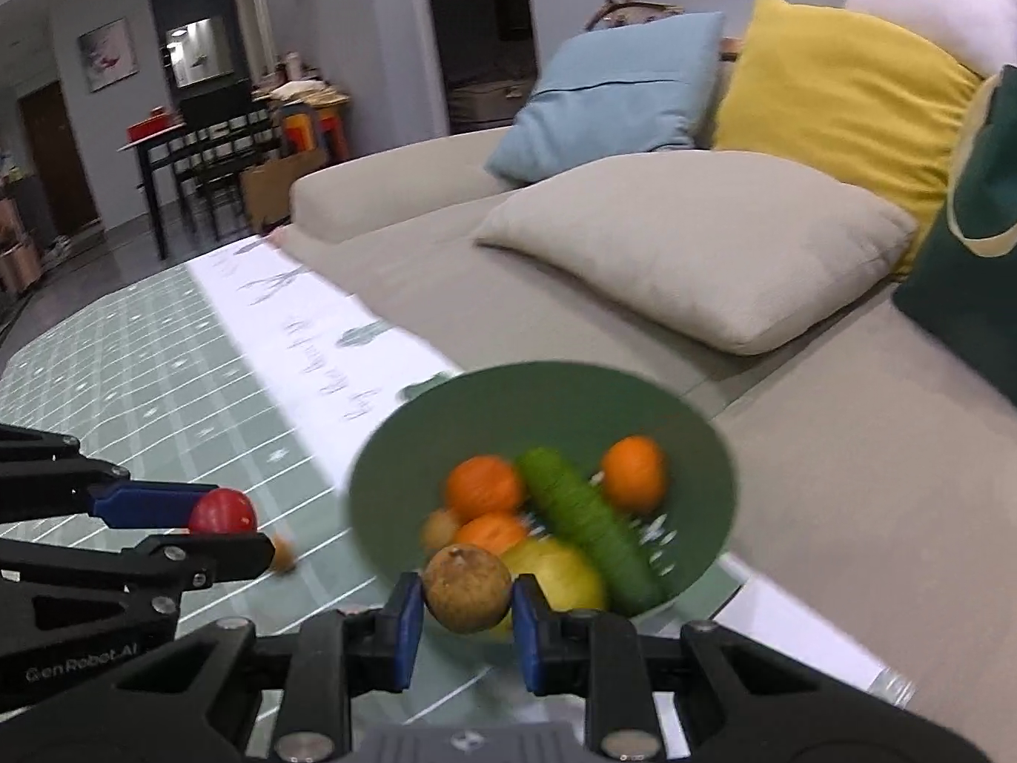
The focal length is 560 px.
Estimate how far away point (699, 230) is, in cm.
45.8
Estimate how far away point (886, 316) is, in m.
0.46
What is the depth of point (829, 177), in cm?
52.3
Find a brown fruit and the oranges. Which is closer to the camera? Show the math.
Brown fruit: at (467, 586), depth ≈ 13.3 cm
Oranges: at (485, 486), depth ≈ 32.1 cm
Compare the depths: 13.3 < 32.1
Closer: brown fruit
